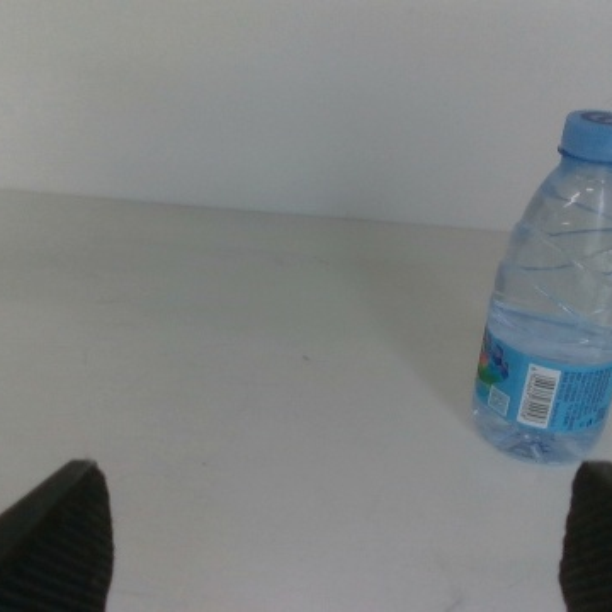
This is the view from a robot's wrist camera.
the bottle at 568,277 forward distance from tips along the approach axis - 22.6 cm.
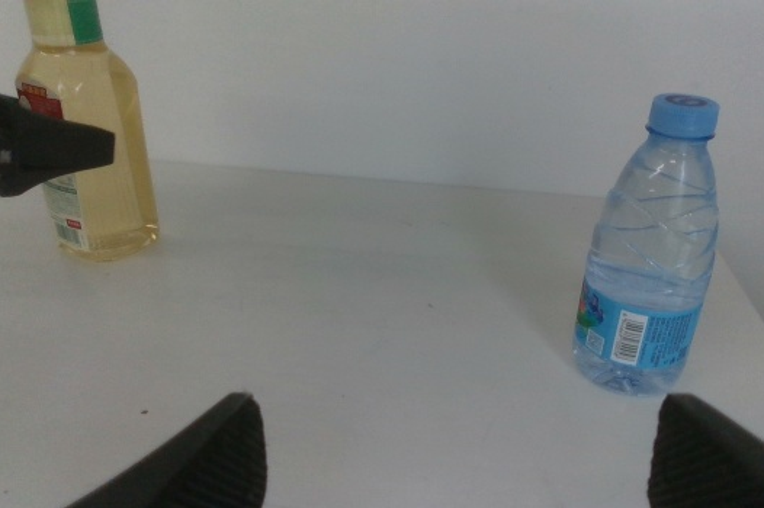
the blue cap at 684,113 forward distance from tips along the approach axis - 21.9 cm.
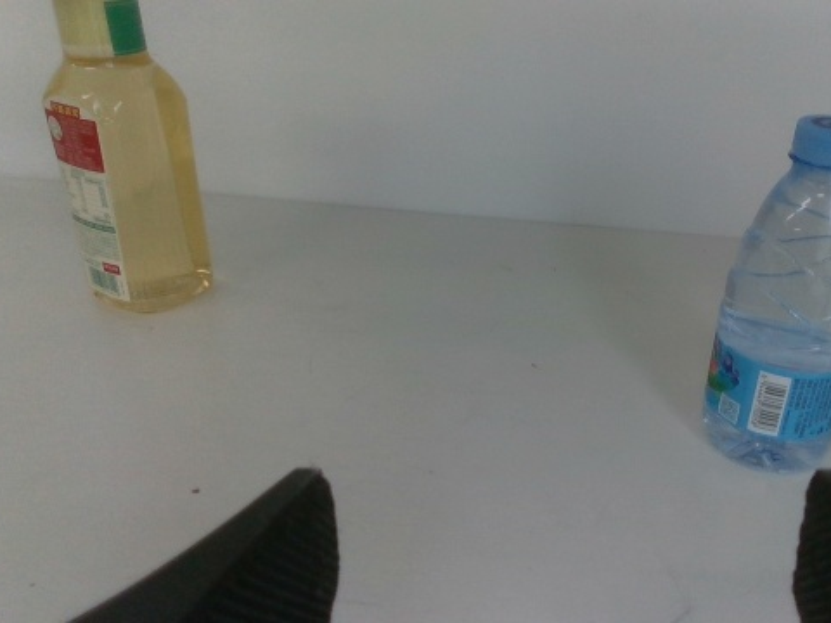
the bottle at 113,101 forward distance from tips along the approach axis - 32.3 cm.
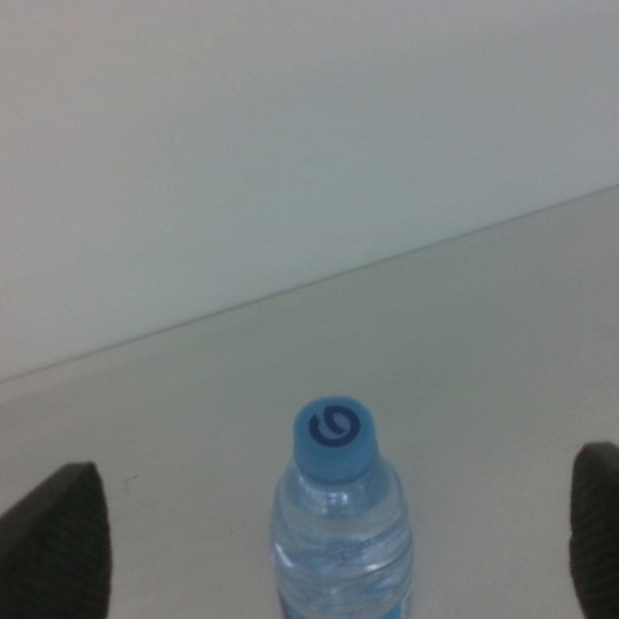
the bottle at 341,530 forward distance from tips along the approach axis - 15.0 cm.
